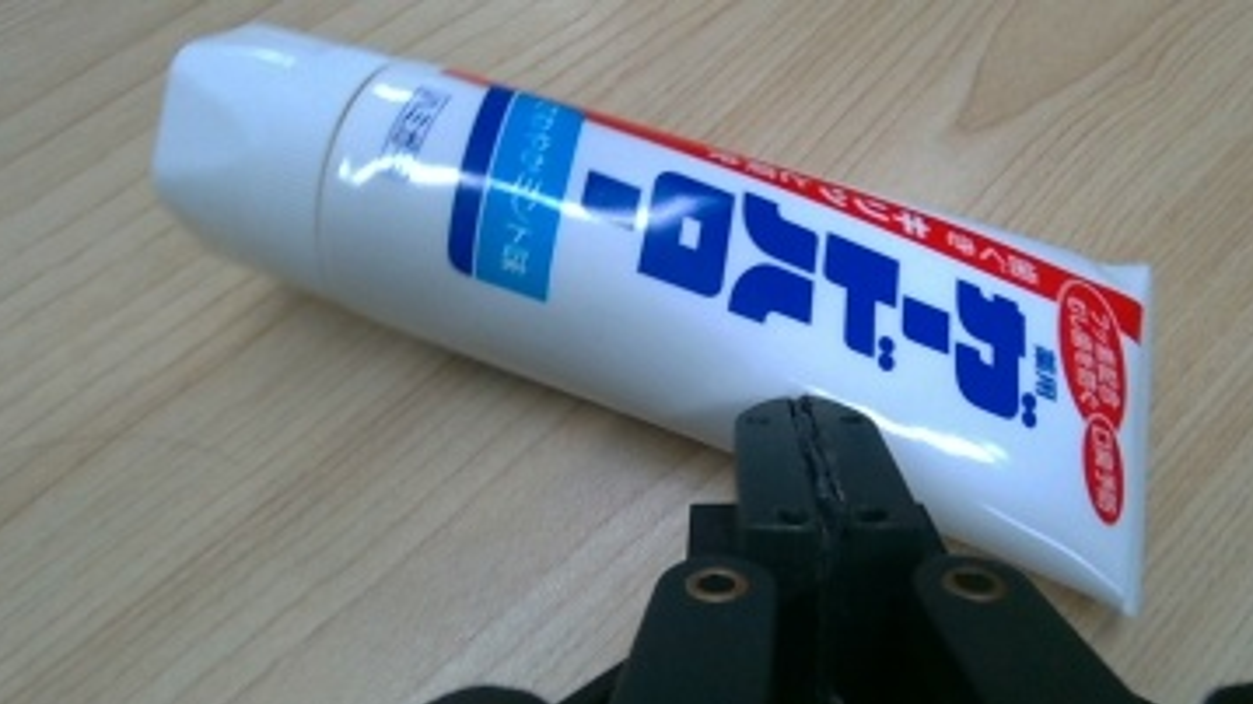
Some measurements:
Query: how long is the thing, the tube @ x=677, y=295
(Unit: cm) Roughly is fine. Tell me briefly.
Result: 15 cm.
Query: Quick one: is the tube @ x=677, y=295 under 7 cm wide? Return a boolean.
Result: true
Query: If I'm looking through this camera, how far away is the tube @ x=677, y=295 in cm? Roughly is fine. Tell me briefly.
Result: Maybe 11 cm.
